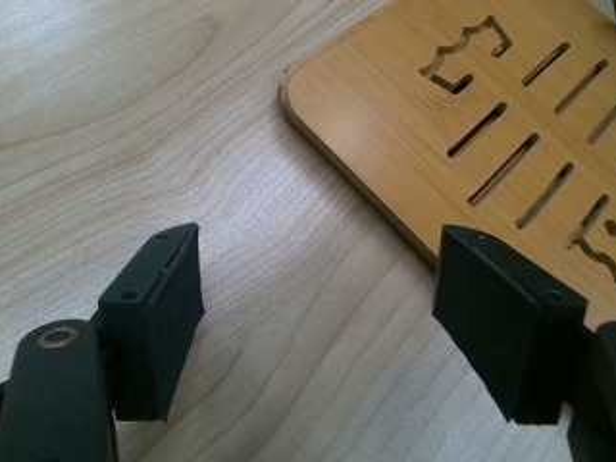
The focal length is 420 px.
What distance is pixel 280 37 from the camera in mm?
152

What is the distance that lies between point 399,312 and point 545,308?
0.204 ft

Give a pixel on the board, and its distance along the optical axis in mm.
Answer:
(530,116), 155 mm

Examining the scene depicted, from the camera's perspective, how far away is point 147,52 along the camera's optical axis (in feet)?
0.451

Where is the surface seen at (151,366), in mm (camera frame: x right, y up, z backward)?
(-26, -22, -66)

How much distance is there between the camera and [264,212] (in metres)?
0.127

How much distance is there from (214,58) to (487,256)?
112 millimetres

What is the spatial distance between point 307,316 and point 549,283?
2.56 inches

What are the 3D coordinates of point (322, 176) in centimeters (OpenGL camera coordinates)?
(0.4, 1.8, -13.6)

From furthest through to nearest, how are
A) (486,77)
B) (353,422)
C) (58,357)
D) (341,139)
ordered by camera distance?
(486,77) > (341,139) > (353,422) > (58,357)

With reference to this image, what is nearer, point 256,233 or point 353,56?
point 256,233

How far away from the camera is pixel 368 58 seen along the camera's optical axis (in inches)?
5.77

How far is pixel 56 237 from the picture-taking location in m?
0.111

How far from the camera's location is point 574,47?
17.4 cm

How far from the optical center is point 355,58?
145mm

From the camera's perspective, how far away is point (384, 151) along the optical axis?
135 millimetres

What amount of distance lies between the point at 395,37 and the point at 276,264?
9.6 centimetres

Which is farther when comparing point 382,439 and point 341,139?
point 341,139
